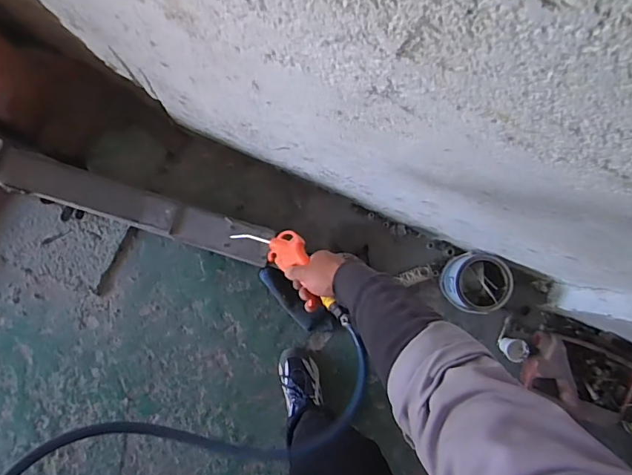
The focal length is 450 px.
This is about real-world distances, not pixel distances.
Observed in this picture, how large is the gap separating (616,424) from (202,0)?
4.948ft

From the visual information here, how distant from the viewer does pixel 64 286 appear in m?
1.235

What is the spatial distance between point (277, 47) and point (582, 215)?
1.637 ft

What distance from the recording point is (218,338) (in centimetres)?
128.8

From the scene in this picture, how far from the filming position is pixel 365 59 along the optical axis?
1.557 feet

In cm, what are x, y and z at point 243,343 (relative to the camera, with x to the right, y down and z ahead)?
(-20.9, 30.6, 129.4)

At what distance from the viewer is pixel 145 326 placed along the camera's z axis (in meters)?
1.261

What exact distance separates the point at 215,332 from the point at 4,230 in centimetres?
63.8

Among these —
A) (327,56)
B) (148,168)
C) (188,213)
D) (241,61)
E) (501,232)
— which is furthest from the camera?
(148,168)

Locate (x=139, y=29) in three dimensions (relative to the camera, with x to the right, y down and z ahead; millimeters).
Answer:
(-262, -308, 665)

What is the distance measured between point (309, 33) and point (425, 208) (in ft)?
2.064

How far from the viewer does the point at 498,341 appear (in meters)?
1.343

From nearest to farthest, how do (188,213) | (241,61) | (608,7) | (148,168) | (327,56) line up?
1. (608,7)
2. (327,56)
3. (241,61)
4. (188,213)
5. (148,168)

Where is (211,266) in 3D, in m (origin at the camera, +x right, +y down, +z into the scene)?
(-0.301, 0.084, 1.284)

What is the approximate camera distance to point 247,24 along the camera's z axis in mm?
507

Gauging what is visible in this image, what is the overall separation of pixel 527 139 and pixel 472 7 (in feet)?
0.693

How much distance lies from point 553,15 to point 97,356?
51.51 inches

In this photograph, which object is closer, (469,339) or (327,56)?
(469,339)

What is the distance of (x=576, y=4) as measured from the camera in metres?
0.295

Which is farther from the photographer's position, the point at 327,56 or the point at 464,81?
the point at 327,56

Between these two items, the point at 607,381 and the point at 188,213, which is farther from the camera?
the point at 607,381

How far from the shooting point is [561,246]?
879 mm

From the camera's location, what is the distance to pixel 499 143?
1.761ft
